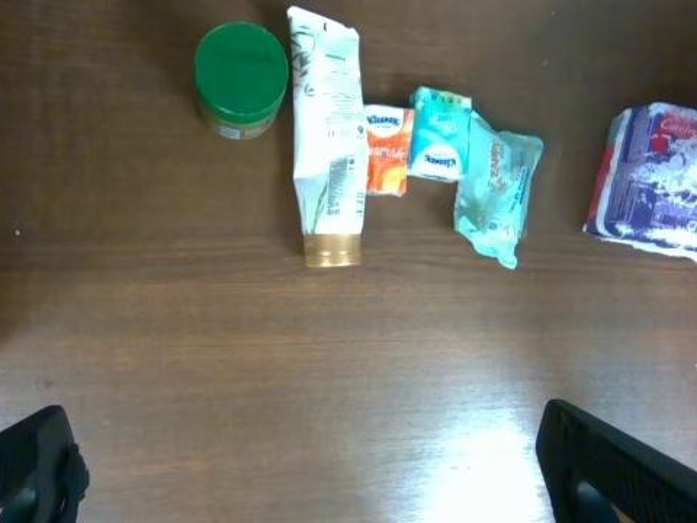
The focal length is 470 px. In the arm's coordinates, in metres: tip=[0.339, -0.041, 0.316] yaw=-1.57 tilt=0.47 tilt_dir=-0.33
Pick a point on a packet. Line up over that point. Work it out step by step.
Packet: pixel (389, 121)
Going straight down, the gripper lands at: (248, 297)
Offset right in the image: about 0.120 m
Offset up in the image: about 0.154 m
Image right, in the arm's axes = (cos(yaw), sin(yaw)) = (cos(-1.57), sin(-1.57)) = (0.001, -1.000)
Image up, in the arm's axes = (-sin(yaw), cos(yaw)) = (1.000, 0.001)
Move = offset right * image right + offset up * image up = 0.120 * (0.001, -1.000) + 0.154 * (1.000, 0.001) = (0.154, -0.120) m
Goal = tip + move = (0.339, -0.041) + (0.154, -0.120) = (0.493, -0.161) m
Length of the move = sqrt(0.154^2 + (-0.120)^2) = 0.195 m
Already lined up (within 0.02 m)? 0.195 >= 0.02, so no
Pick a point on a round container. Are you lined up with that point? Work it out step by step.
Round container: pixel (241, 60)
Going straight down, the gripper lands at: (248, 297)
Offset right in the image: about -0.008 m
Offset up in the image: about 0.173 m
Image right, in the arm's axes = (cos(yaw), sin(yaw)) = (cos(-1.57), sin(-1.57)) = (0.001, -1.000)
Image up, in the arm's axes = (-sin(yaw), cos(yaw)) = (1.000, 0.001)
Move = offset right * image right + offset up * image up = -0.008 * (0.001, -1.000) + 0.173 * (1.000, 0.001) = (0.173, 0.008) m
Goal = tip + move = (0.339, -0.041) + (0.173, 0.008) = (0.512, -0.033) m
Length of the move = sqrt(0.173^2 + 0.008^2) = 0.173 m
Lined up (within 0.02 m)? 0.173 >= 0.02, so no
